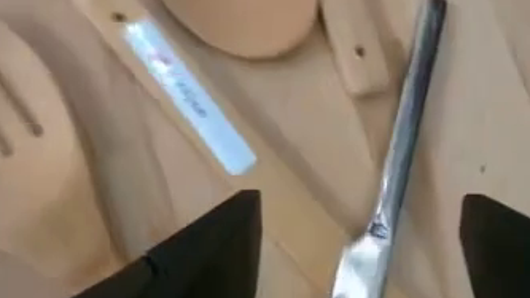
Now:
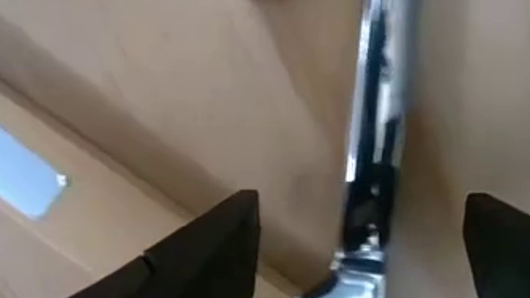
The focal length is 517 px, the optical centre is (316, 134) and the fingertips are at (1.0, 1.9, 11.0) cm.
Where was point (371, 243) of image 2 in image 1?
[384, 222]
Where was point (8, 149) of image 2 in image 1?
[231, 136]
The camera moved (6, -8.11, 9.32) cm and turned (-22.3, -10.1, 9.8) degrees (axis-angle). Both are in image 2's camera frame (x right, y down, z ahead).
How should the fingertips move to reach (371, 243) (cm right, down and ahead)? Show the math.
Same point in image 1: (384, 222)
Lens distortion: small
Corrected for the turn = (384, 222) rotated by (22.3, 10.1, -9.8) degrees = (480, -4)
Disparity in y = -4 − 243 = -247 px
Pixels from centre = -4 − 134 = -138 px
Depth = (focal length × move down − pixels from centre × move ahead) / disparity = (517 × (-8.11) − (-138) × 9.32) / (-247) = (-4192.87 − (-1286.16)) / (-247) = -2906.71 / (-247) = 11.8 cm
Right of the camera = (x − centre x) × depth / focal length = (371 − 316) × 11.8 / 517 = 1.3 cm
Down from the camera = (y − centre y) × depth / focal length = (243 − 134) × 11.8 / 517 = 2.5 cm
From the fingertips = (right, down, depth) − fingertips = (1.3, 2.5, 11.8) − (1.0, 1.9, 11.0) = (0.3, 0.6, 0.8) cm
Between the fingers? maybe
